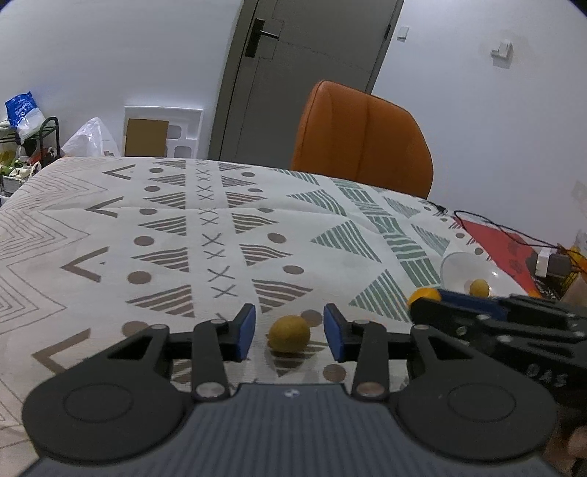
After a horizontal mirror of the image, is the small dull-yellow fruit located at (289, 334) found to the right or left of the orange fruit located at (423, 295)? Right
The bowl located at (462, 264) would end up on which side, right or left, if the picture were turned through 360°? Right
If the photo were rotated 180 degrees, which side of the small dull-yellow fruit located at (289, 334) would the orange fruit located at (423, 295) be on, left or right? Left
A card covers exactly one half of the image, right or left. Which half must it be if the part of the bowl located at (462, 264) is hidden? Right
